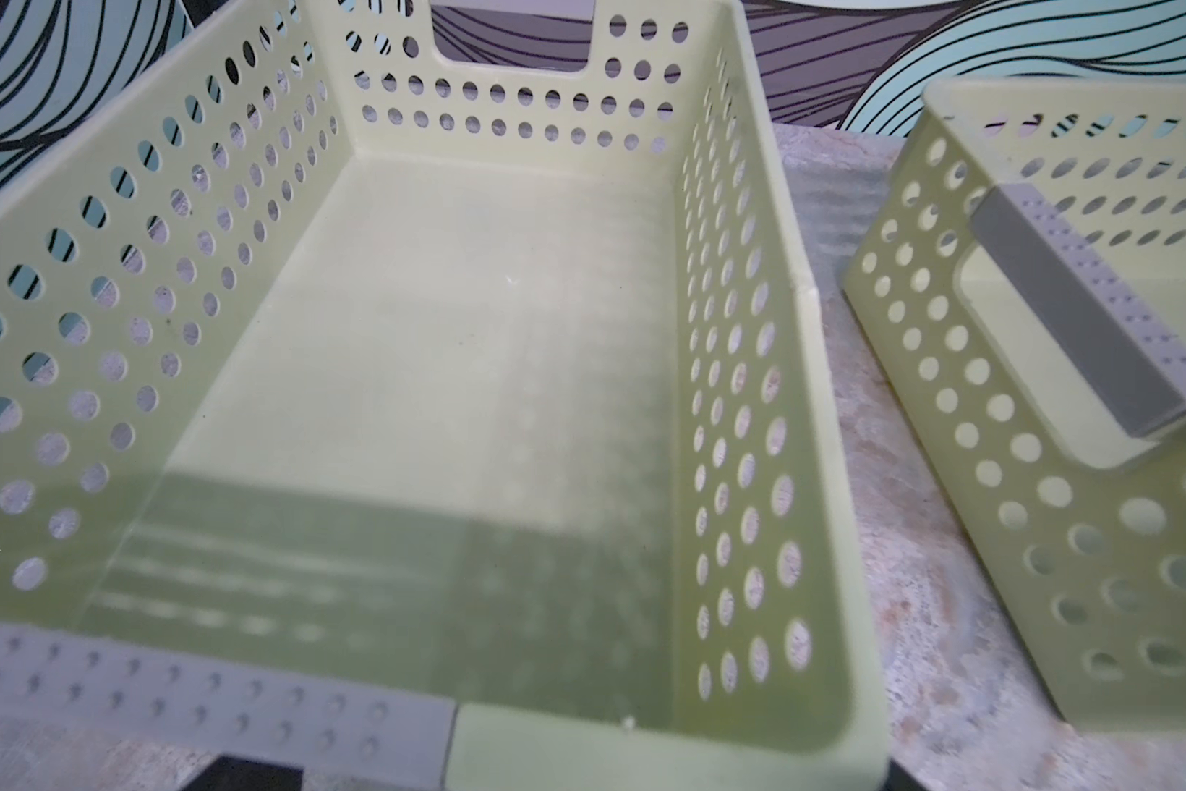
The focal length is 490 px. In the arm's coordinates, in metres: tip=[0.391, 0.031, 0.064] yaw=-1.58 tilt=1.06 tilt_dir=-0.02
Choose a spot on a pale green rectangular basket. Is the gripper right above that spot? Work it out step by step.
Pale green rectangular basket: at (427, 338)
Where the gripper would land: (549, 719)
Offset right in the picture ≈ -0.052 m
Offset up in the picture ≈ 0.146 m
Picture right, in the arm's axes = (cos(yaw), sin(yaw)) = (cos(-1.58), sin(-1.58)) = (-0.009, -1.000)
Picture up, in the arm's axes = (-sin(yaw), cos(yaw)) = (1.000, -0.009)
Move = offset right × picture right + offset up × picture up = -0.052 × (-0.009, -1.000) + 0.146 × (1.000, -0.009) = (0.146, 0.051) m
Goal = tip + move = (0.391, 0.031) + (0.146, 0.051) = (0.537, 0.082) m
Length of the move = √(0.146² + 0.051²) = 0.155 m
Lined up (within 0.02 m)? 0.155 ≥ 0.02, so no
